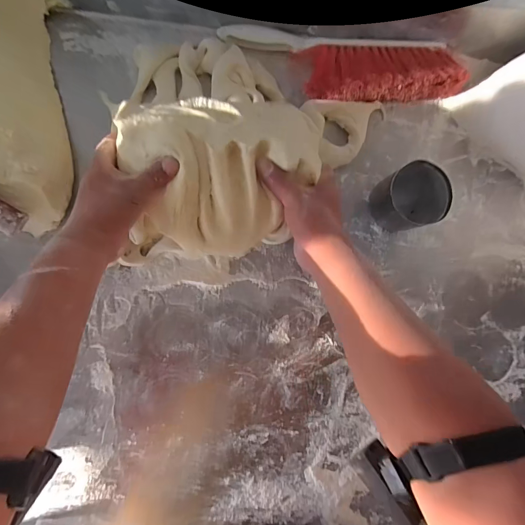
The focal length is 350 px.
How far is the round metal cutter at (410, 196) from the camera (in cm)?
46.6
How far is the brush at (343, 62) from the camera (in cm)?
47.2
